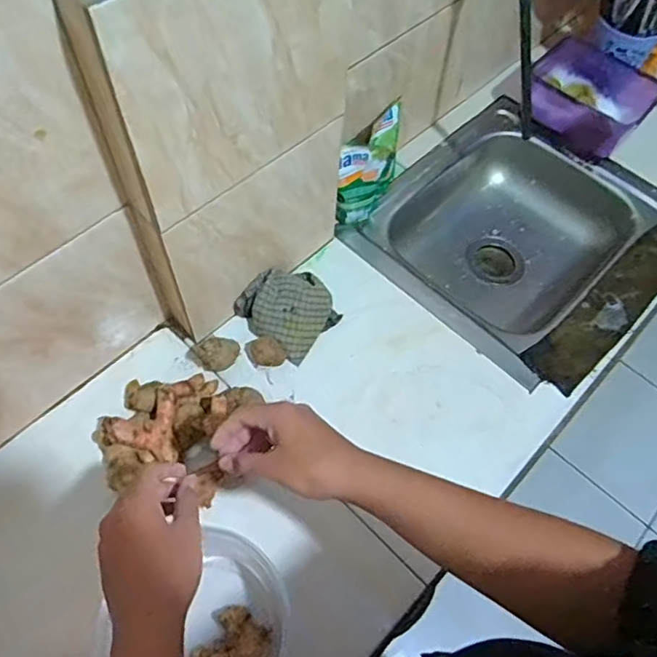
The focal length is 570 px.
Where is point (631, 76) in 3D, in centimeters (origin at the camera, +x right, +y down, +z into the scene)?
(54.1, -45.0, 102.5)

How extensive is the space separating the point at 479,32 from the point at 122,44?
75.4 cm

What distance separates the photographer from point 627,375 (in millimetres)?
1795

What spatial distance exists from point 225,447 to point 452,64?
0.769 m

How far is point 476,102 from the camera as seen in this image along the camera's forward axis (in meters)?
1.085

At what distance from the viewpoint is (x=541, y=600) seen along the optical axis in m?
0.439

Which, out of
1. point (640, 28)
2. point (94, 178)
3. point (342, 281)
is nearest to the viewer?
point (94, 178)

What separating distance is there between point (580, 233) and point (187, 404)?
772mm

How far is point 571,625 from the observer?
43.0 centimetres

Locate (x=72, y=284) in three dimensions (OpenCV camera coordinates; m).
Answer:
(-0.294, -0.050, 0.647)

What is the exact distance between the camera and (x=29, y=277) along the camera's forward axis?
0.587 metres

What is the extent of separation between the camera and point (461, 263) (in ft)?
3.537

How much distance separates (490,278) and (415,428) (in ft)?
1.320

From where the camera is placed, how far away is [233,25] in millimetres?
493

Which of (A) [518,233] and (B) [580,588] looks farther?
(A) [518,233]

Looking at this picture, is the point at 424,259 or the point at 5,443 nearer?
the point at 5,443

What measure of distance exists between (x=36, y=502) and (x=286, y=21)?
0.641 metres

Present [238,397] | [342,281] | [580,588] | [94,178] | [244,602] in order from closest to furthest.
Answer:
[580,588] → [94,178] → [244,602] → [238,397] → [342,281]

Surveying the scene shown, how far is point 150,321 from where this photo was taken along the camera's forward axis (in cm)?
80.9

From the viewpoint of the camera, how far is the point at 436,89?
3.244 ft

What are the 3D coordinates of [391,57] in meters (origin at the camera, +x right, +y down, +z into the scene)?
(0.091, -0.391, 0.820)

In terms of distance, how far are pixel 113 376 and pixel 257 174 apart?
353 mm

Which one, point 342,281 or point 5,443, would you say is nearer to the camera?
point 5,443
